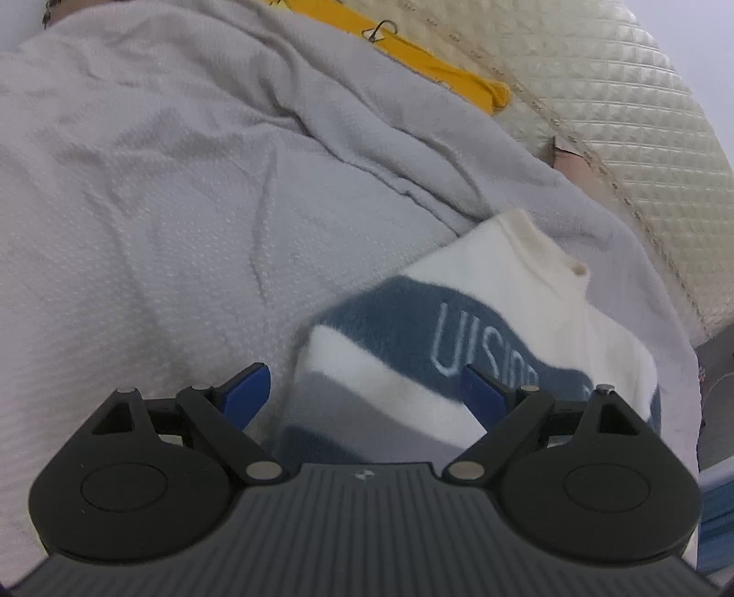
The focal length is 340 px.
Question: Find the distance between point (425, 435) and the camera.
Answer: Point (425, 435) has a depth from the camera of 18.8 centimetres.

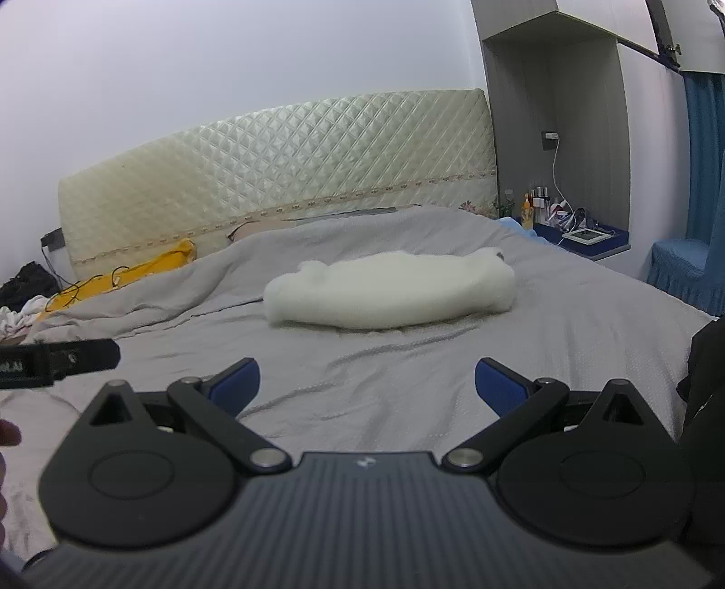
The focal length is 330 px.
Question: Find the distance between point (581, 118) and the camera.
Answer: Point (581, 118) has a depth from the camera of 107.6 centimetres.

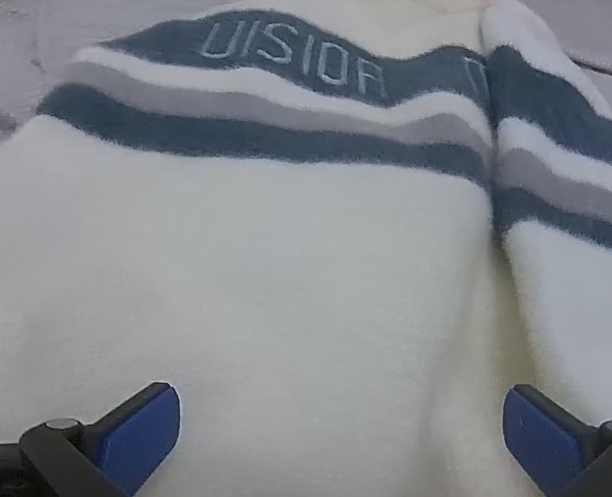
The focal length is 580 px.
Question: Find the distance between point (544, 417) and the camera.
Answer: Point (544, 417) has a depth from the camera of 11.4 centimetres.

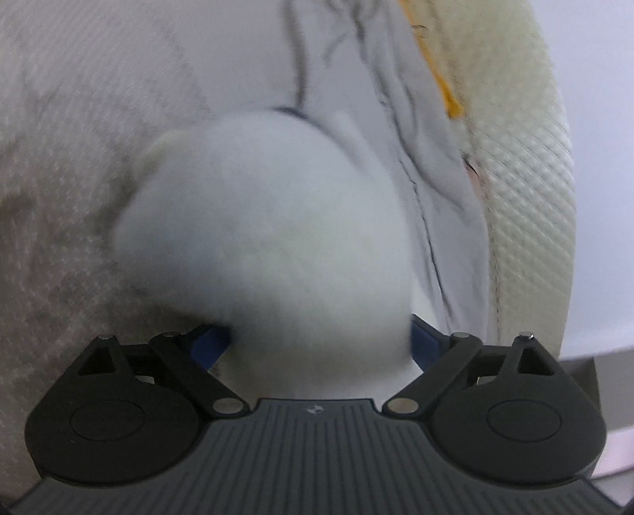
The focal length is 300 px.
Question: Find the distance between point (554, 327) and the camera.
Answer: Point (554, 327) has a depth from the camera of 97.0 centimetres.

